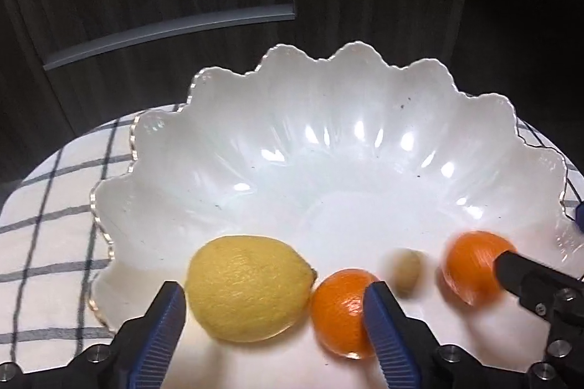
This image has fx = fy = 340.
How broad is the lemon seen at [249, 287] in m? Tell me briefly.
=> The lemon seen at [249, 287] measures 0.059 m across.
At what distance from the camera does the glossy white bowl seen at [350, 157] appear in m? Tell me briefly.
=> The glossy white bowl seen at [350, 157] sits 0.262 m from the camera.
